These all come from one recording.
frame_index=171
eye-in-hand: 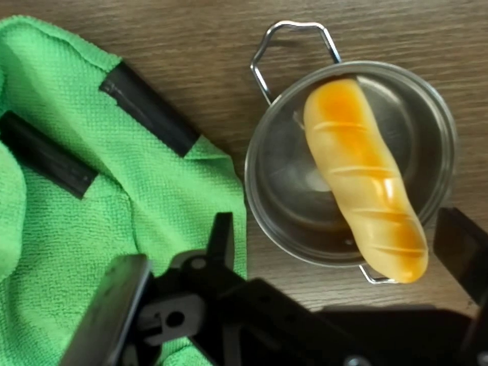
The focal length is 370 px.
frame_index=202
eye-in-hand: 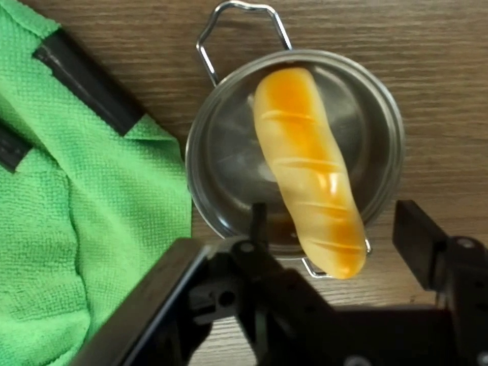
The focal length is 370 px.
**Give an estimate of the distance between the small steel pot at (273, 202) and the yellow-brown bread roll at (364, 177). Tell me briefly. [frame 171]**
It comes to 5.5 cm.

